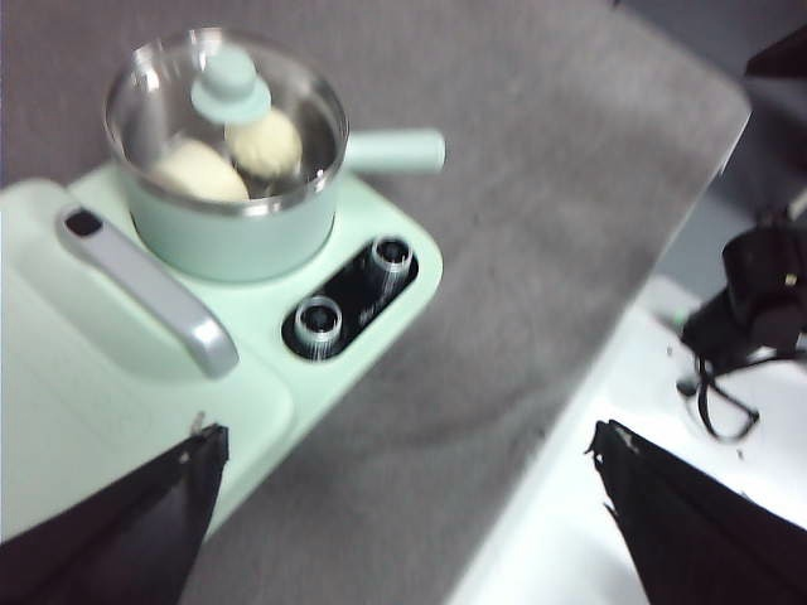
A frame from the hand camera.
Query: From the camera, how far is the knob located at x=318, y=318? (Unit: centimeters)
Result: About 40.6 cm
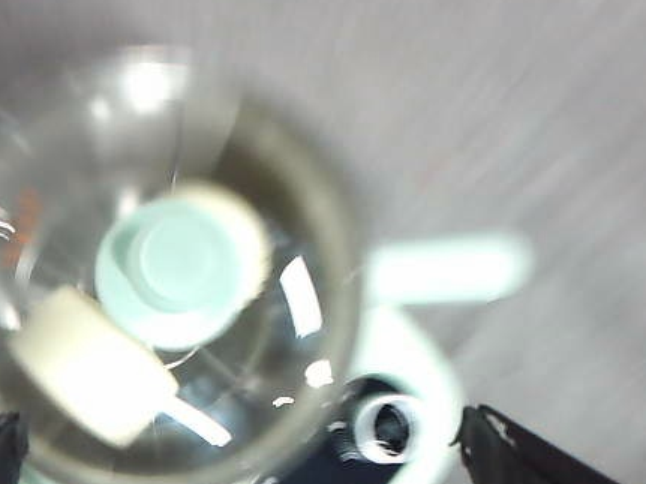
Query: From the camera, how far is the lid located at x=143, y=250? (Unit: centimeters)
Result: About 19.6 cm
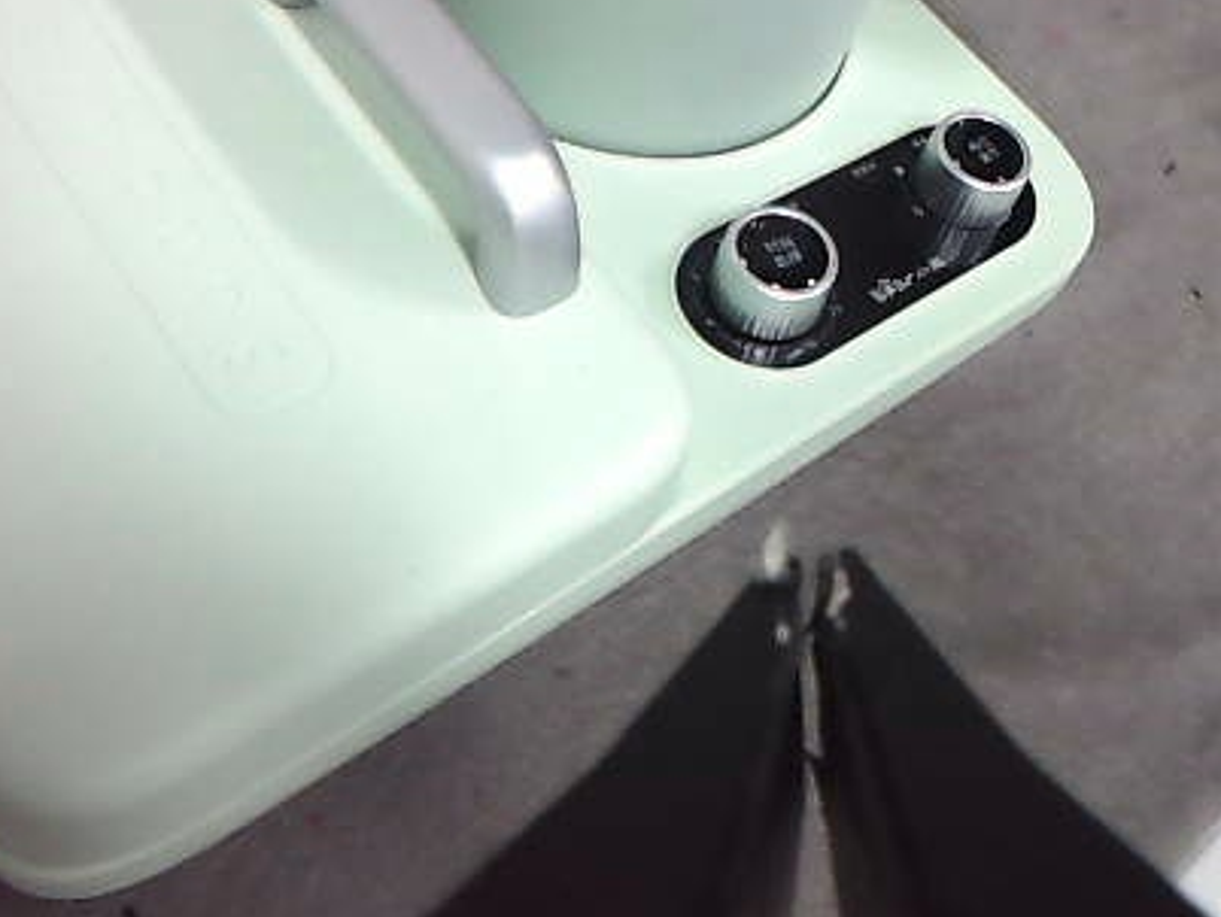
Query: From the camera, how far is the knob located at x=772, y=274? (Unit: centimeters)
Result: About 37.5 cm
